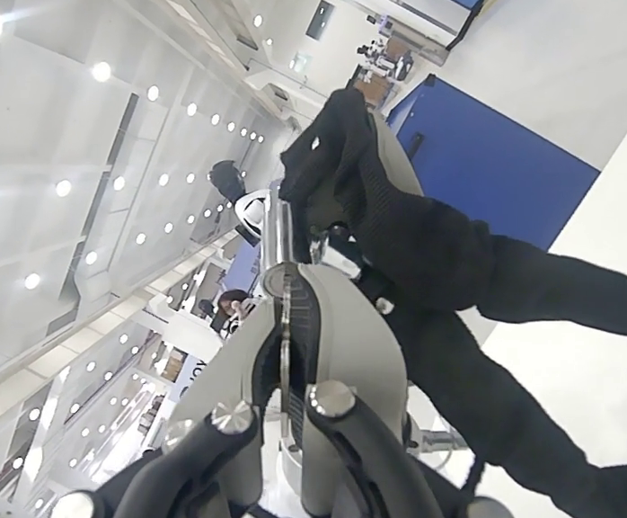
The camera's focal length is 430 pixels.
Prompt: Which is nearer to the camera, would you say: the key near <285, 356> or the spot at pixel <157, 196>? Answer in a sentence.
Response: Depth-wise, of the key near <285, 356> and the spot at pixel <157, 196>, the nearer is the key near <285, 356>.

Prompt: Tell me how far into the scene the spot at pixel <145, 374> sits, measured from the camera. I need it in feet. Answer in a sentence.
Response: The spot at pixel <145, 374> sits 18.4 feet from the camera.

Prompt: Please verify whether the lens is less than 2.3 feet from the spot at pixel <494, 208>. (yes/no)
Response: no

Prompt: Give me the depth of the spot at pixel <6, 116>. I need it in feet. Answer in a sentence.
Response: In this image, the depth of the spot at pixel <6, 116> is roughly 11.3 feet.

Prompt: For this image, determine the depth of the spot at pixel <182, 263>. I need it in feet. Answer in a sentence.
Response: The camera depth at the spot at pixel <182, 263> is 20.8 feet.

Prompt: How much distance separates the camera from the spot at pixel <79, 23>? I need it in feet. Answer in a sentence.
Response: The distance between the camera and the spot at pixel <79, 23> comes out to 12.5 feet.

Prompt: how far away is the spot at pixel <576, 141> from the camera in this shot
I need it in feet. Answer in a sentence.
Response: From where the picture was taken, the spot at pixel <576, 141> is about 6.8 feet away.

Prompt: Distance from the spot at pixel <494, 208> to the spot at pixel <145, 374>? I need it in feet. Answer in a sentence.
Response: The vector from the spot at pixel <145, 374> to the spot at pixel <494, 208> has a length of 18.0 feet.

